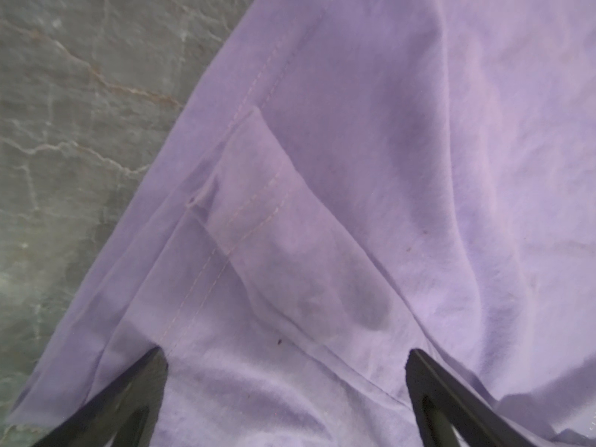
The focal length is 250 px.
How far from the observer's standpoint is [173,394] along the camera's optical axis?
0.089 m

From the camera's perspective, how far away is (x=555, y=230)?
129mm

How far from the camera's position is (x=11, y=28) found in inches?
2.21

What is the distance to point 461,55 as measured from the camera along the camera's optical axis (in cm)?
9.4

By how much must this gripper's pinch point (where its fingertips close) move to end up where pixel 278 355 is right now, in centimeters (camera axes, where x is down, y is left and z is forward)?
(-0.1, 0.2, 0.3)

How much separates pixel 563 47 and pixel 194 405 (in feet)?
0.646

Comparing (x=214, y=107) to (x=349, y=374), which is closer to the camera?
(x=214, y=107)

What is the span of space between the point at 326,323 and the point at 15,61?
4.73 inches

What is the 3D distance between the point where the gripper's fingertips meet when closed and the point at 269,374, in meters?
0.009

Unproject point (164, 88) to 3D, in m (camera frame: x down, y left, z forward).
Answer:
(-0.037, 0.039, 0.069)

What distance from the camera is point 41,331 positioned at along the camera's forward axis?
71 millimetres

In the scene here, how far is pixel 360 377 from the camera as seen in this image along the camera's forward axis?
113mm

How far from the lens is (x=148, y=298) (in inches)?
3.10

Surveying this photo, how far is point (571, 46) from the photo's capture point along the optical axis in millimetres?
108

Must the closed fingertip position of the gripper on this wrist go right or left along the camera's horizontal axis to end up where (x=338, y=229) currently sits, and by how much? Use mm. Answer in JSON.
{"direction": "right", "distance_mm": 21}

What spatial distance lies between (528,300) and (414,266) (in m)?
0.070

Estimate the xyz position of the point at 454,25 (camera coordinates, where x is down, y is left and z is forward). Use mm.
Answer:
(-65, -54, 90)

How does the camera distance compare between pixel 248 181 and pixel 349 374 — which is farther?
pixel 349 374

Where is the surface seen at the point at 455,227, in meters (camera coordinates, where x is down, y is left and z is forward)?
(0.001, -0.066, 0.110)

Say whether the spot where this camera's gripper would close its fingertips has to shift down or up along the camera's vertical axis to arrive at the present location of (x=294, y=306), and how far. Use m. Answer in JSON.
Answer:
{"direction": "up", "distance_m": 0.020}

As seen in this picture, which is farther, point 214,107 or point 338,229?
point 338,229

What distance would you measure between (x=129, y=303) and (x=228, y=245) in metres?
0.036

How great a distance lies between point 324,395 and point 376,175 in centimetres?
9.0

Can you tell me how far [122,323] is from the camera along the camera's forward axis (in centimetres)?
7.8

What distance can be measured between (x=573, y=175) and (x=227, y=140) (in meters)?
0.156
